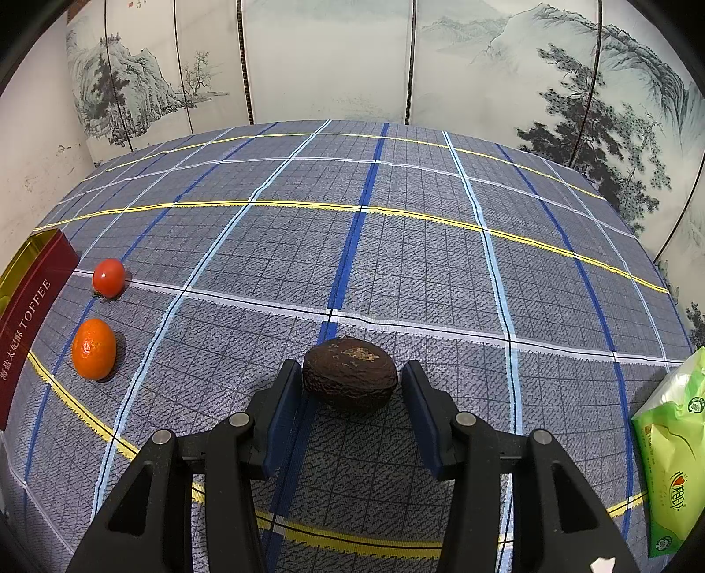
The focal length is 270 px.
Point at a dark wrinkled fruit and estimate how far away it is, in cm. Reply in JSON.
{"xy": [350, 379], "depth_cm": 10.0}
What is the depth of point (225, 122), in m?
0.76
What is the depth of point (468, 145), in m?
0.35
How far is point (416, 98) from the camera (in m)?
0.58
